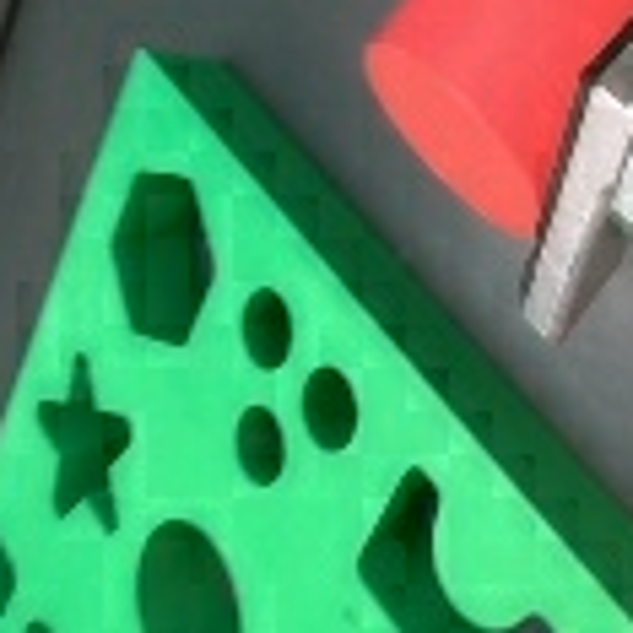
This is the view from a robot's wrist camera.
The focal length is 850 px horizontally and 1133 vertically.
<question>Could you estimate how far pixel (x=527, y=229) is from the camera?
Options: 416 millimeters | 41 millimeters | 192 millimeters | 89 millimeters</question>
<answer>192 millimeters</answer>
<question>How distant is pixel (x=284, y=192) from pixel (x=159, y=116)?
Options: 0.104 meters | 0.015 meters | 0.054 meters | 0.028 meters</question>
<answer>0.054 meters</answer>
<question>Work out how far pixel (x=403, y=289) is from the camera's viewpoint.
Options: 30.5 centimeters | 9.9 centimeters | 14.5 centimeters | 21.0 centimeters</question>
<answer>30.5 centimeters</answer>
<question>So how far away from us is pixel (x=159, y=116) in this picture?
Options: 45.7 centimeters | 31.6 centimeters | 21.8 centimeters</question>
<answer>31.6 centimeters</answer>
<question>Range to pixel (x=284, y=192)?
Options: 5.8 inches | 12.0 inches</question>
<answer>12.0 inches</answer>
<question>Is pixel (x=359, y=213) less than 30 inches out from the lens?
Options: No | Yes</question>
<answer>Yes</answer>
